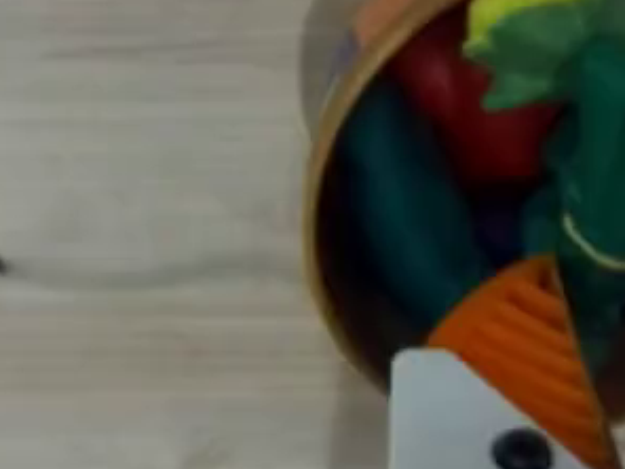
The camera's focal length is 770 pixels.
Compute the depth of the point at <383, 453> in camera coordinates. Use cm. Just the number.
32.8
Compute the depth of the point at <269, 250> in camera coordinates. Use cm. Just the number.
28.8
Compute the depth of the point at <279, 463> in camera coordinates. Use cm. Just the number.
32.9
Compute the depth of the point at <267, 64> in camera coordinates. Use cm. Just the number.
26.2
